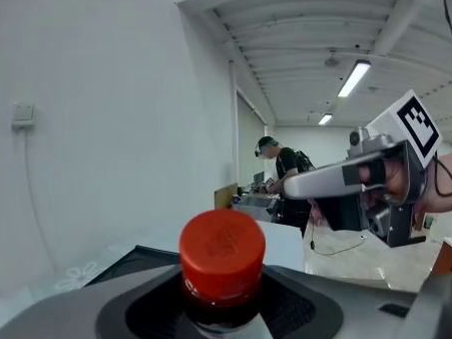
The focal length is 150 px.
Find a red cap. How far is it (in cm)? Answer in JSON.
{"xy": [221, 252], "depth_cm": 7.1}
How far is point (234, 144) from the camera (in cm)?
204.4
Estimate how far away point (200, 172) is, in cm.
134.5
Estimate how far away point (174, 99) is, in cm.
95.5
